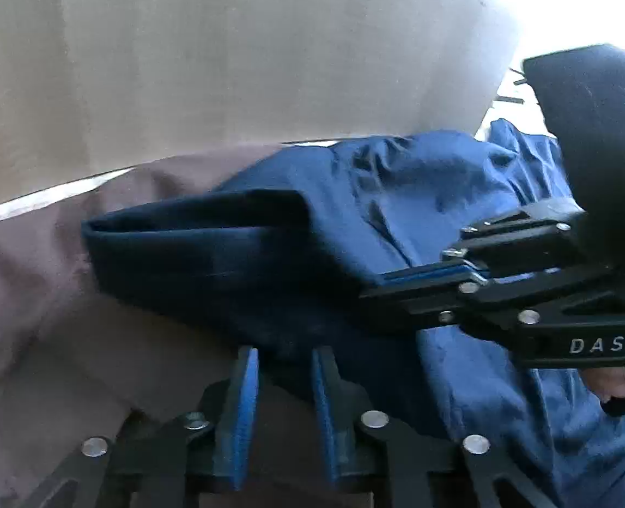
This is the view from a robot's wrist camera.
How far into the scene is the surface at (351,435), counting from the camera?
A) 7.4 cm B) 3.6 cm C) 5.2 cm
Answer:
A
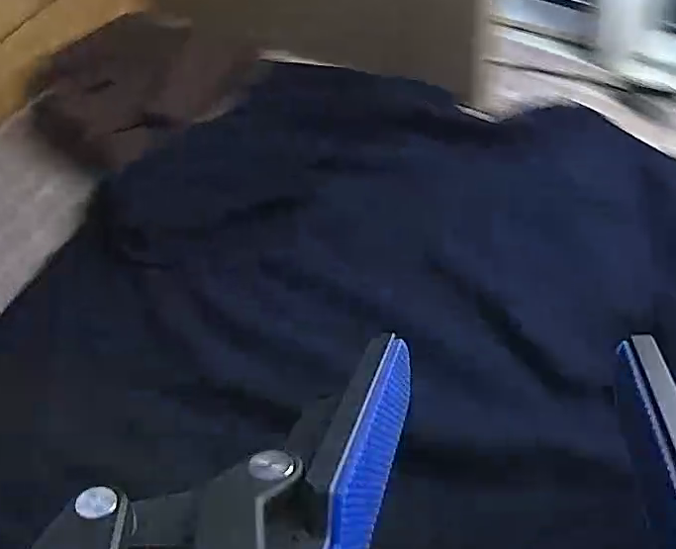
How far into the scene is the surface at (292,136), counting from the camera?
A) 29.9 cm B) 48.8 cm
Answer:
B
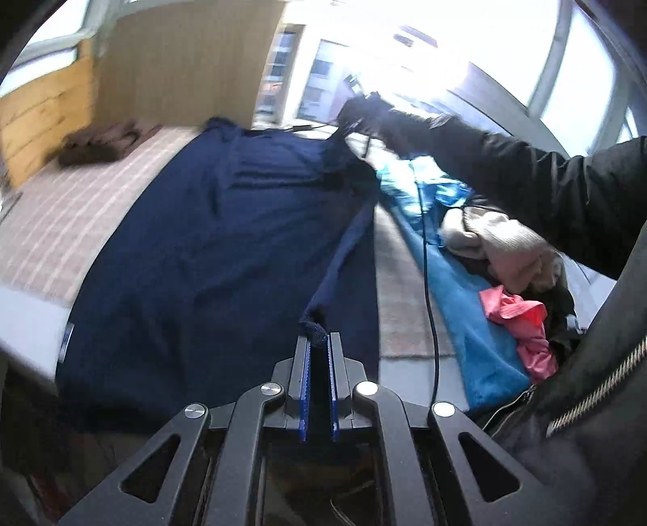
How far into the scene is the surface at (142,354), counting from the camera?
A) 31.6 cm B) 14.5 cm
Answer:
B
